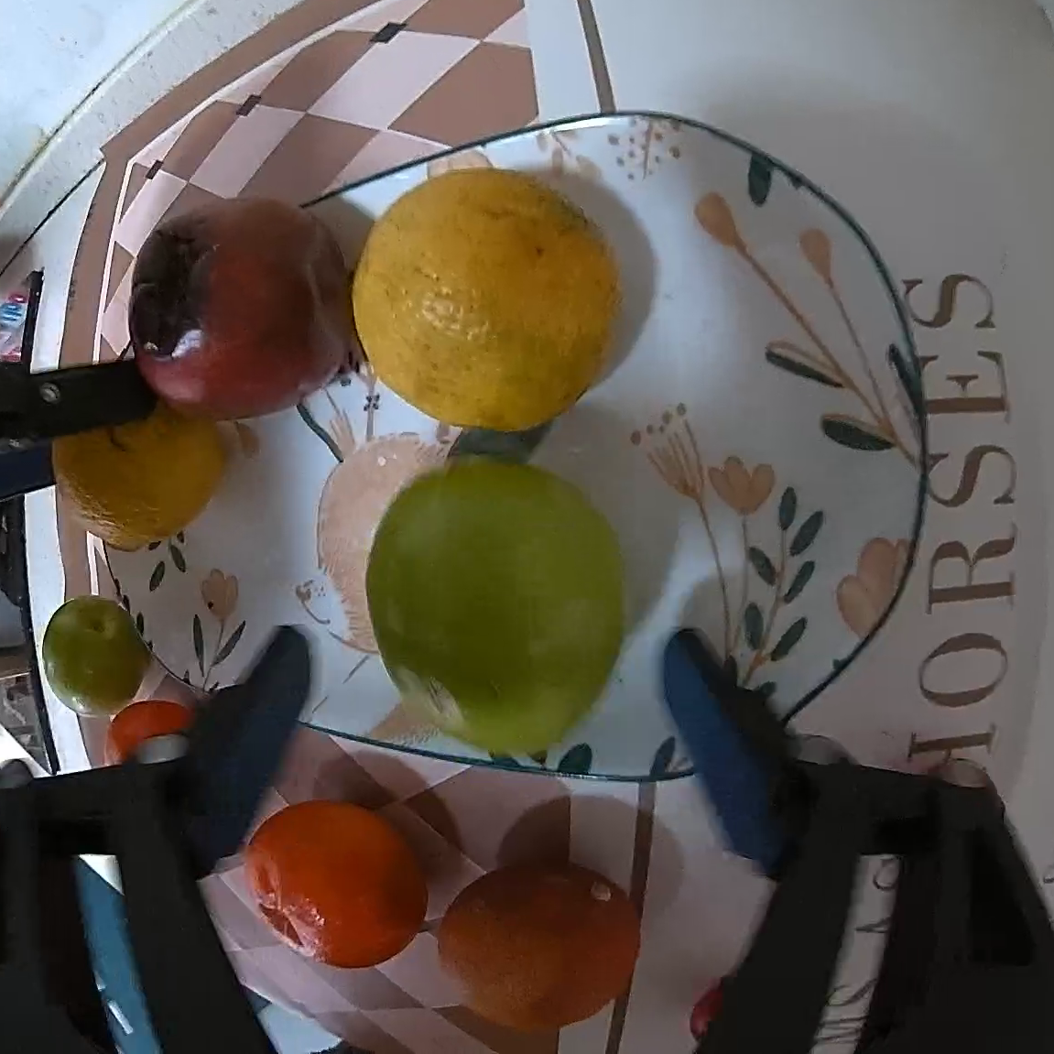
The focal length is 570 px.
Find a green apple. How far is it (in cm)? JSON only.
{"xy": [495, 599], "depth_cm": 9.8}
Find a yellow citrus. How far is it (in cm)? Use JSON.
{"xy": [488, 298], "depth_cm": 9.7}
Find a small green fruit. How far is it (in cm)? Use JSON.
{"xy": [91, 655], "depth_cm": 19.6}
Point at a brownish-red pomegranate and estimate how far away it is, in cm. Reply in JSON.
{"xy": [242, 314], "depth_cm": 12.1}
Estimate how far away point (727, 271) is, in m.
0.119
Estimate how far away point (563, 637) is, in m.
0.098
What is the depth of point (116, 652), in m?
0.205
